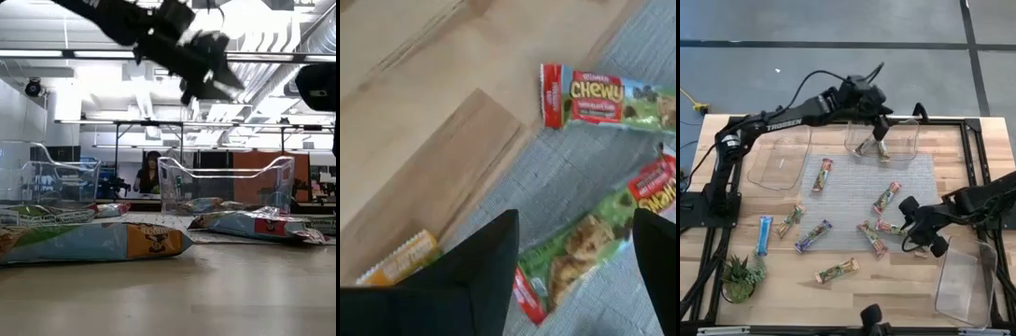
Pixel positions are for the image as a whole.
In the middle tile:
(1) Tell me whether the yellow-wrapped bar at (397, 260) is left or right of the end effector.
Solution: Left
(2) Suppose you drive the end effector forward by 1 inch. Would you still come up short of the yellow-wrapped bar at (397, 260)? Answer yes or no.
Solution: Yes
